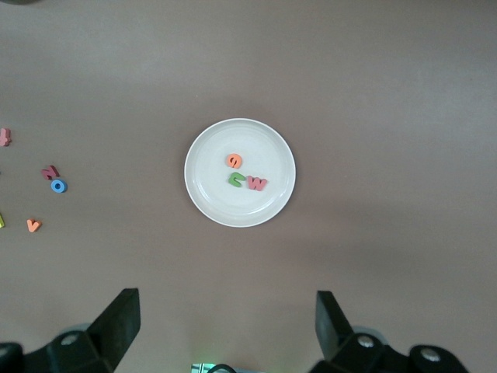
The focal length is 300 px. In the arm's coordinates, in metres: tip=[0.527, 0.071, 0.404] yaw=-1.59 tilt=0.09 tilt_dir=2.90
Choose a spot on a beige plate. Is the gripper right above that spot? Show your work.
Beige plate: at (210, 200)
Where the gripper would land: (246, 175)
Gap right in the picture: about -0.069 m
Gap up in the picture: about -0.048 m
Picture right, in the arm's axes = (cos(yaw), sin(yaw)) = (cos(-1.59), sin(-1.59)) = (-0.019, -1.000)
Picture up, in the arm's axes = (-sin(yaw), cos(yaw)) = (1.000, -0.019)
Move = gap right * picture right + gap up * picture up = -0.069 * (-0.019, -1.000) + (-0.048) * (1.000, -0.019) = (-0.047, 0.070) m
New position = tip + move = (0.527, 0.071) + (-0.047, 0.070) = (0.480, 0.141) m
Distance to move = sqrt((-0.047)^2 + 0.070^2) = 0.084 m
Lined up (within 0.02 m)? 0.084 >= 0.02, so no
